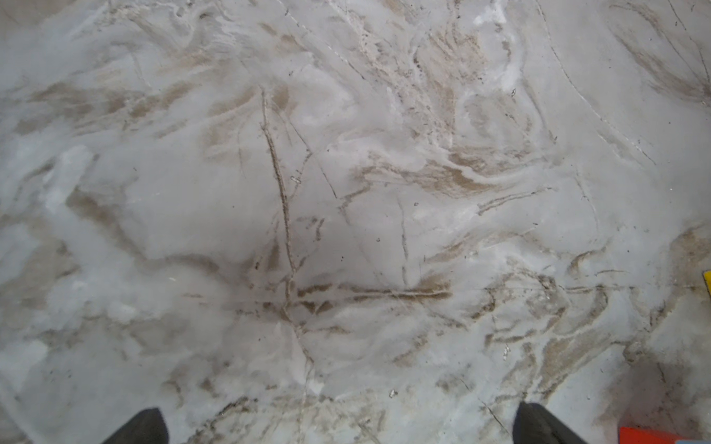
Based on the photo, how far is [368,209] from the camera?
7.29 inches

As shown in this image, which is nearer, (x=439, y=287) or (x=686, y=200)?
(x=439, y=287)

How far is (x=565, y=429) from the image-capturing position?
0.266 ft

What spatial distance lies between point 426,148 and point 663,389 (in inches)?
7.25

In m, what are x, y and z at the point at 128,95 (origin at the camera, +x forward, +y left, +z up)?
(0.168, 0.110, 0.057)

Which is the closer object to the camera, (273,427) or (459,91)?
(273,427)

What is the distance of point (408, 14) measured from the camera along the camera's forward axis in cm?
22.3

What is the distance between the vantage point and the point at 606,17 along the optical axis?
0.268 metres

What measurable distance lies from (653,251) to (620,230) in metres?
0.025

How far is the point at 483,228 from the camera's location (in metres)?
0.200

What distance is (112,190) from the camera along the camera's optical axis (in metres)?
0.157

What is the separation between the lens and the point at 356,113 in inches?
7.75

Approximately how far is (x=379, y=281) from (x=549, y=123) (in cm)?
15.0

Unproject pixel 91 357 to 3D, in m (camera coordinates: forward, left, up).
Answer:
(0.140, 0.108, -0.051)

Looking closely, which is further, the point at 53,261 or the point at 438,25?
the point at 438,25

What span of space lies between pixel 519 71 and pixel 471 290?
0.140 m

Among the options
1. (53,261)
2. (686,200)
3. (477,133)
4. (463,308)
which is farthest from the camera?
(686,200)

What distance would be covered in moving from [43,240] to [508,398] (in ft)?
0.739

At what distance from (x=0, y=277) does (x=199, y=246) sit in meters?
0.076

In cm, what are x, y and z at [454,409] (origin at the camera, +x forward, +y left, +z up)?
(17.1, -4.7, -8.5)

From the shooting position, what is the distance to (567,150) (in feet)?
0.748

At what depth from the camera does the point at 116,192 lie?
0.157m

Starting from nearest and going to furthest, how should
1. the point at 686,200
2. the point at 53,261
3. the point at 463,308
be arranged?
the point at 53,261 < the point at 463,308 < the point at 686,200
